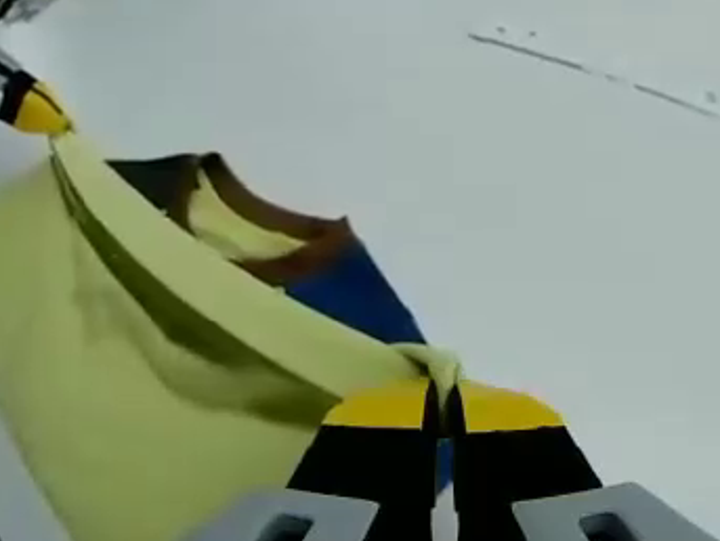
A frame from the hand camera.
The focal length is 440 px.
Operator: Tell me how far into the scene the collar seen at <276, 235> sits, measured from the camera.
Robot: 25.8 cm.
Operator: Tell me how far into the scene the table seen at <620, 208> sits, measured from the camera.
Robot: 24.0 cm.
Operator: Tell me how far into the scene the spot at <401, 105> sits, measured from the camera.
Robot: 33.2 cm.
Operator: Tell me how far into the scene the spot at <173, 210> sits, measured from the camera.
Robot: 28.2 cm.
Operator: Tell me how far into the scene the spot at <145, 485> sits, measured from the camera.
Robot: 16.6 cm.
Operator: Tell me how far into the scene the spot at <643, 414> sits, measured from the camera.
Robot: 16.7 cm.
